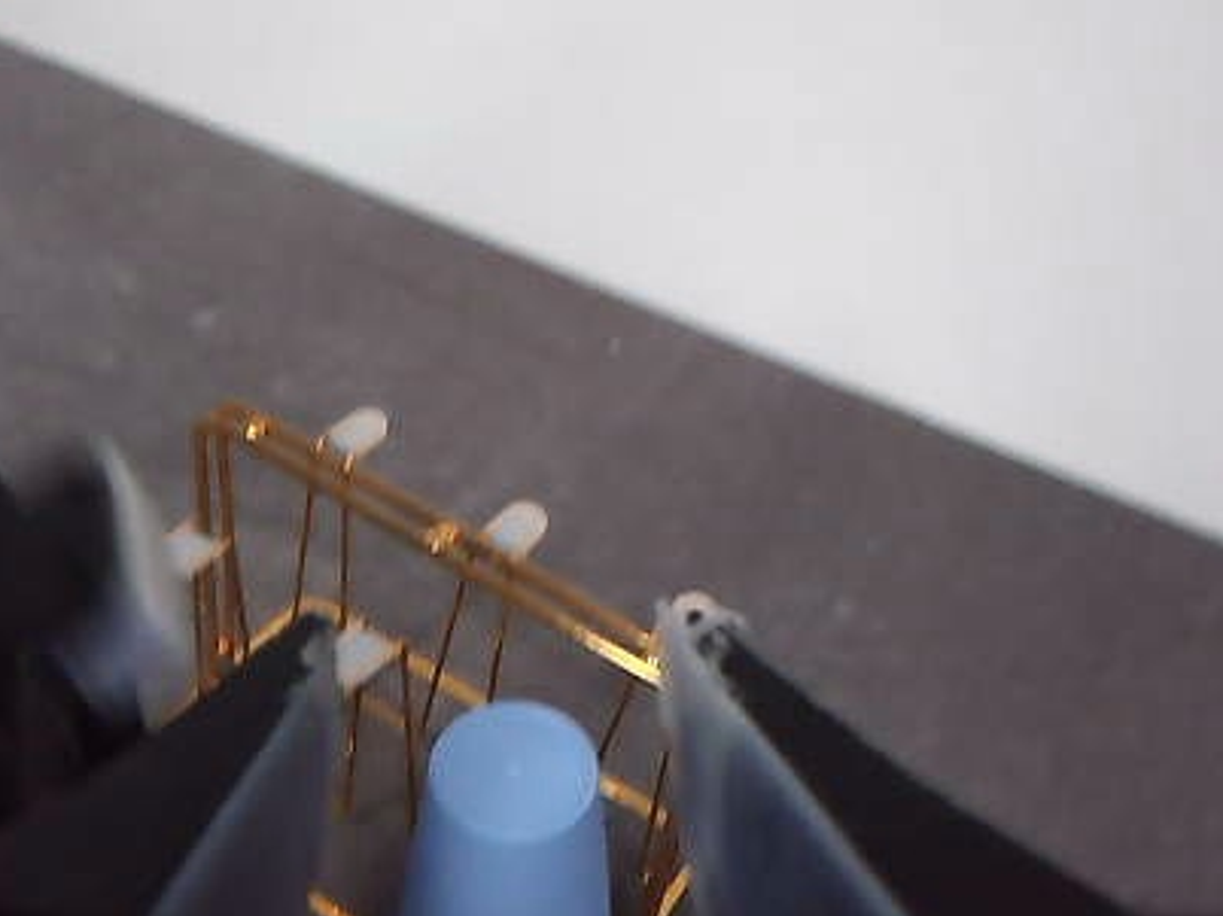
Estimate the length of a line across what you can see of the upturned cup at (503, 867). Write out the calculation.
Actual span ≈ 7.0 cm
Edge pixels: (405, 874), (609, 861)
Span in the image = √((609 − 405)² + (874 − 861)²) = 204 px
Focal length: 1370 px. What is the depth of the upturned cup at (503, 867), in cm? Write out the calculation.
Depth = focal length × actual span / span in the image = 1370 × 7.0 / 204 = 47.0 cm
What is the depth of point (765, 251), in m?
0.853
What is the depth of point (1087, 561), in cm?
77.9
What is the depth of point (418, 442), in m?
0.778
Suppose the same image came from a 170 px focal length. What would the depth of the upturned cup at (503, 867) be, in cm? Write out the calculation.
Depth = focal length × actual span / span in the image = 170 × 7.0 / 204 = 5.8 cm
